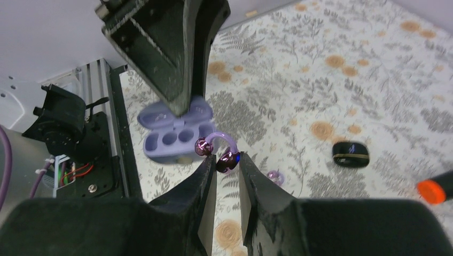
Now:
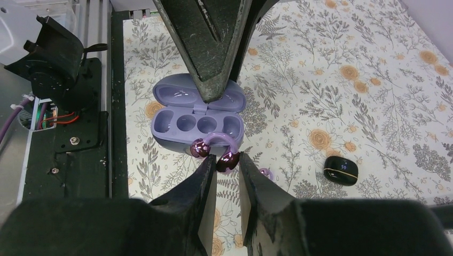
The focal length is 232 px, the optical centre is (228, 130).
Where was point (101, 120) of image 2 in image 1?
[114, 164]
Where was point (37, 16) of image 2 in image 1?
[42, 86]
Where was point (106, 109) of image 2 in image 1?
[116, 153]
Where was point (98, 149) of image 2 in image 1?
[114, 191]
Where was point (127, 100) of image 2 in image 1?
[133, 141]
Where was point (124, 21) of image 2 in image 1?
[120, 75]
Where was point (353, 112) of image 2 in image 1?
[349, 96]
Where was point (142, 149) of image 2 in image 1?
[154, 182]
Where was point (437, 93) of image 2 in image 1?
[430, 56]
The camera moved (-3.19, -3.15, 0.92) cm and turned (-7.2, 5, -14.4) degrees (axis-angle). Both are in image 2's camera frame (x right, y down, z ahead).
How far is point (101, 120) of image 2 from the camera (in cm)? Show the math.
Match in image 1: (114, 164)
Lens distortion: small
Corrected for the turn = (114, 164) rotated by (7.2, -5, 14.4) degrees = (87, 103)
Shift in y = 103 - 120 = -17 px
Pixels from centre = 103 - 130 = -27 px
Depth = (focal length * move down - pixels from centre * move ahead) / shift = (232 * (-3.15) - (-27) * 0.92) / (-17) = (-730.8 - (-24.84)) / (-17) = -705.96 / (-17) = 41.5 cm
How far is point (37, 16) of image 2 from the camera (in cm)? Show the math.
Match in image 1: (42, 86)
Lens distortion: small
Corrected for the turn = (42, 86) rotated by (7.2, -5, 14.4) degrees = (19, -4)
Shift in y = -4 - 16 = -20 px
Pixels from centre = -4 - 130 = -134 px
Depth = (focal length * move down - pixels from centre * move ahead) / shift = (232 * (-3.15) - (-134) * 0.92) / (-20) = (-730.8 - (-123.28)) / (-20) = -607.52 / (-20) = 30.4 cm
